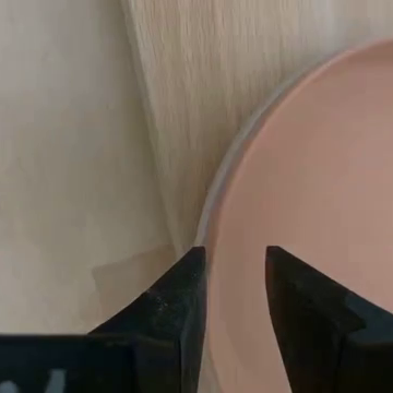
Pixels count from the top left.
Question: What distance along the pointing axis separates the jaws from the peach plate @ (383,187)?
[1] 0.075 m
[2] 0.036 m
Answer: [1]

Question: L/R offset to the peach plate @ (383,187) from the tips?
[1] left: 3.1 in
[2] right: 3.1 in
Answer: [2]

